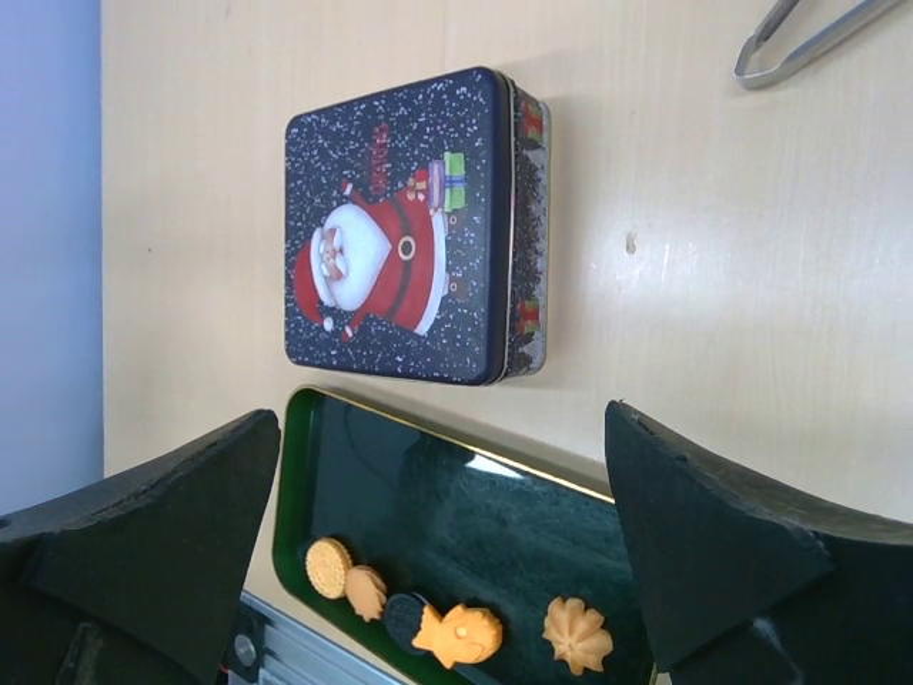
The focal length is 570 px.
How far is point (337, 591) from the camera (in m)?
0.442
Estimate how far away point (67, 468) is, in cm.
72.5
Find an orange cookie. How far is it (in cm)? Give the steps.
Position in the image: (328, 562)
Edges: (328, 538), (328, 598)
Apparent span = 598 - 538 = 60 px
Real span: about 5.0 cm
Depth = focal length * real span / apparent span = 570 * 5.0 / 60 = 47.5 cm
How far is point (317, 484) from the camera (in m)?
0.468
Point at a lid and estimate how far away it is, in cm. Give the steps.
Position in the image: (397, 174)
Edges: (398, 89), (398, 376)
Apparent span = 376 - 89 = 287 px
Real span: about 16.4 cm
Depth = focal length * real span / apparent span = 570 * 16.4 / 287 = 32.6 cm
